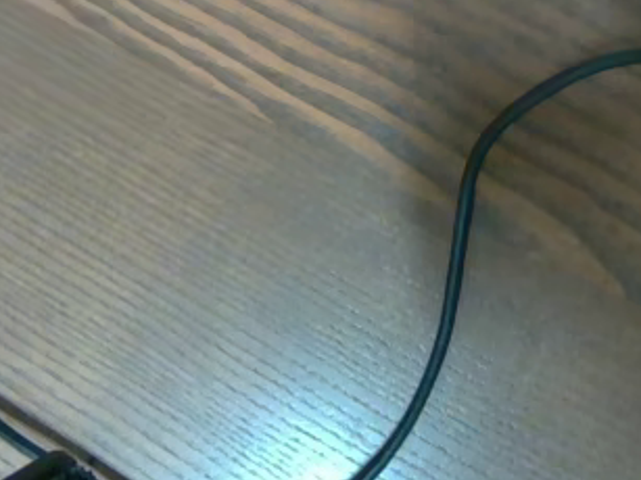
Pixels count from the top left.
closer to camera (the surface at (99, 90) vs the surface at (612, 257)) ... The surface at (612, 257).
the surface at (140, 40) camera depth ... 0.251 metres.
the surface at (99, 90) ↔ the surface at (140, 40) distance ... 0.024 metres.
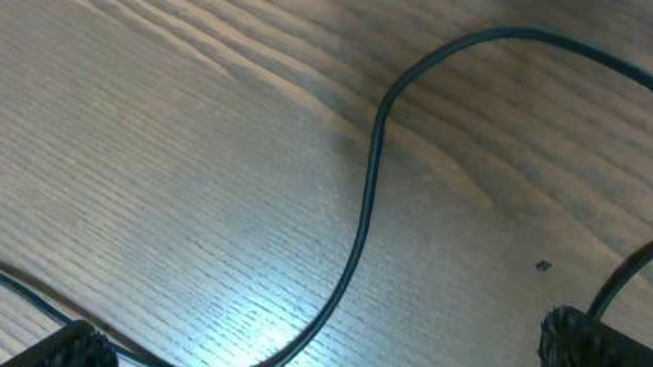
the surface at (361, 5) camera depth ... 0.230 metres.
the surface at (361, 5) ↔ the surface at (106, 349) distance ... 0.187 metres.
